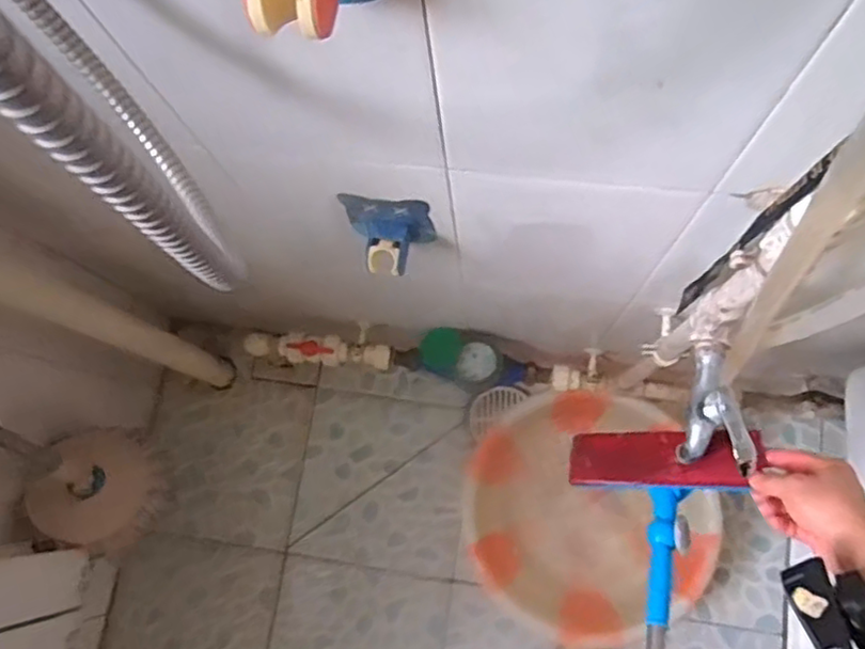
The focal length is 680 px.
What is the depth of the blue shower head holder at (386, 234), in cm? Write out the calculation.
Edge pixels: (337, 195), (436, 238)
Physical size ~ 10.2 cm
Size in the image = sqrt((436 - 337)**2 + (238 - 195)**2) = 108 px
Depth = focal length * physical size / size in the image = 680 * 10.2 / 108 = 64.2 cm
